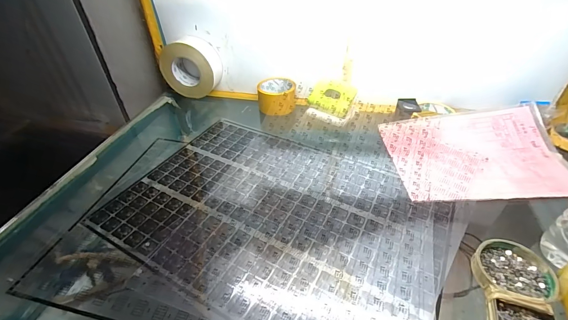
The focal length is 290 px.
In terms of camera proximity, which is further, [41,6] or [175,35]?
[41,6]

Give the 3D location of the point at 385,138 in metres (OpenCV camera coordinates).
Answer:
(0.207, -0.044, 0.582)

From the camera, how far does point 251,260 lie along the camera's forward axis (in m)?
0.39

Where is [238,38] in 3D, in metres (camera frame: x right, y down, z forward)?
(-0.115, -0.304, 0.716)

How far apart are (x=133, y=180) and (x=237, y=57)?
1.297 feet

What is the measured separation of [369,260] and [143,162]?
1.497ft

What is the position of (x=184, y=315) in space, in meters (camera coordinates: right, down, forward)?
(-0.116, 0.181, 0.334)

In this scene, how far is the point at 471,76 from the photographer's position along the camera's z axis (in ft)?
2.11

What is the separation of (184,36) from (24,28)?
2.074 feet

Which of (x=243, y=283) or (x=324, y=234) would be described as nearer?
(x=243, y=283)

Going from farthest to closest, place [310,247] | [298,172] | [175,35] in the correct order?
[175,35] > [298,172] > [310,247]

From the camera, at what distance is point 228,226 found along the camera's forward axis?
1.437 feet

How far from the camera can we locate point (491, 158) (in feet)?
1.79

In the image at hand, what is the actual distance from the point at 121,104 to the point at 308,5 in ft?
2.39

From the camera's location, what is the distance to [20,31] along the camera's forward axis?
940 mm

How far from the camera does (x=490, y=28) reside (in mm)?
606

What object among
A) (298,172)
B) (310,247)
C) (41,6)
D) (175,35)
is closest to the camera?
(310,247)

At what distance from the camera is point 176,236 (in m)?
0.43

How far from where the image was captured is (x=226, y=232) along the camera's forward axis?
42.9cm

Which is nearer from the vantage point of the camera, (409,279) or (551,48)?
(409,279)

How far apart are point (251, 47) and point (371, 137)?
38.4cm

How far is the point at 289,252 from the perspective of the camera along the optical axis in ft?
1.30

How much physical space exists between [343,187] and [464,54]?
0.43 meters
